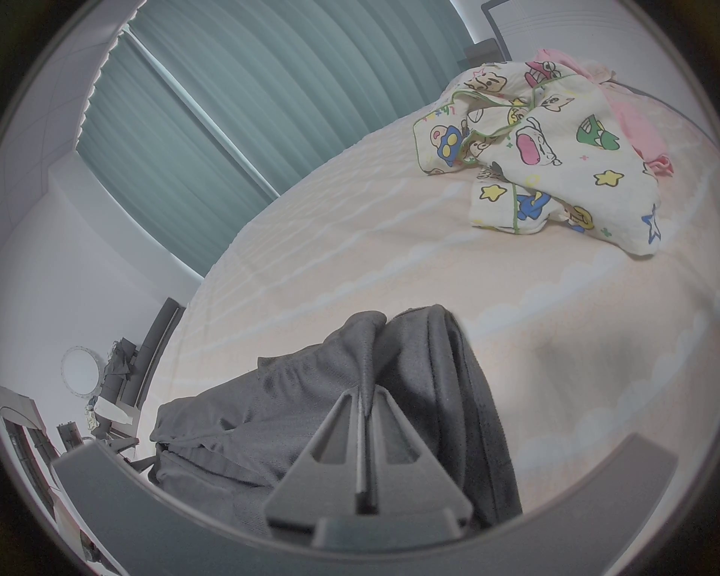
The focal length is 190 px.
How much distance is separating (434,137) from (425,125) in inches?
0.84

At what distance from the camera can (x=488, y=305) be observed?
0.354ft

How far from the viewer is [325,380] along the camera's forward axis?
0.382 ft

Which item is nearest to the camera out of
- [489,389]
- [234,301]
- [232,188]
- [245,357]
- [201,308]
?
[489,389]

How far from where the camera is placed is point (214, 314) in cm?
42.6

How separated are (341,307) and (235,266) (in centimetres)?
58.2

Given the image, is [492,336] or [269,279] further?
[269,279]

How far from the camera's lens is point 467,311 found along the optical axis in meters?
0.114

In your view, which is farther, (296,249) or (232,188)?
(232,188)

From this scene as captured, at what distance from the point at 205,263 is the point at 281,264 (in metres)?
2.257

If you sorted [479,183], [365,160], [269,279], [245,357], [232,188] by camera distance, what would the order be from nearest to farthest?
[479,183]
[245,357]
[269,279]
[365,160]
[232,188]

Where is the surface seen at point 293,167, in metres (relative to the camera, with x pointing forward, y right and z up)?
(1.291, -0.506, 0.916)

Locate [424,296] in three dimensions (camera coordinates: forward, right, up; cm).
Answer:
(13.9, 4.8, -0.6)

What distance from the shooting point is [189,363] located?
352 mm

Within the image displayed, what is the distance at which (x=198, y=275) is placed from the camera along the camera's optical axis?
1989 millimetres

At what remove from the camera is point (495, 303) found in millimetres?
106

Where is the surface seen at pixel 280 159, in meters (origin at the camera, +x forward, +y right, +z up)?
(1.233, -0.595, 0.969)

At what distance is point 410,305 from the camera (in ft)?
0.462

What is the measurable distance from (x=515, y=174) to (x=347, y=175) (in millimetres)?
443

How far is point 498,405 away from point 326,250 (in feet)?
0.820

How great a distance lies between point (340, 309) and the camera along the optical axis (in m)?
0.180

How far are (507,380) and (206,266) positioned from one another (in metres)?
2.625
